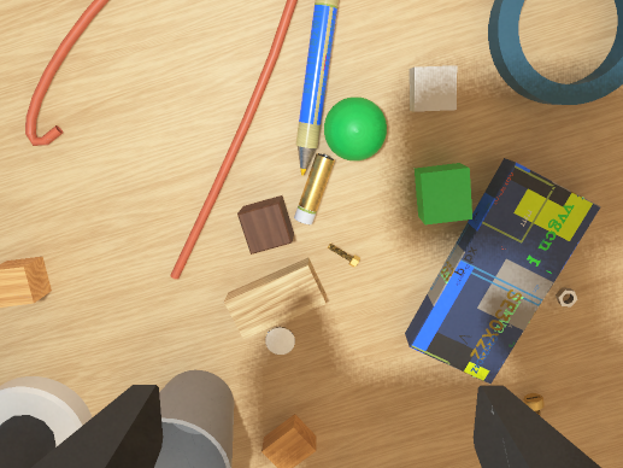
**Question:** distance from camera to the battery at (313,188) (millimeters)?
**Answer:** ~403 mm

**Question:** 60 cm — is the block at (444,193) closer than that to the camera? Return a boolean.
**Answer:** True

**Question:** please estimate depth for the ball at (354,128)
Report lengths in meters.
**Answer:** ~0.364 m

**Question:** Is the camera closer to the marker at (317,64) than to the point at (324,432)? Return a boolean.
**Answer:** True

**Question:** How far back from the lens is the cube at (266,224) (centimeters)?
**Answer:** ~39.4 cm

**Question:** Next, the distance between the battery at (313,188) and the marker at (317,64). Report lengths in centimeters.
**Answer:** ~8.4 cm

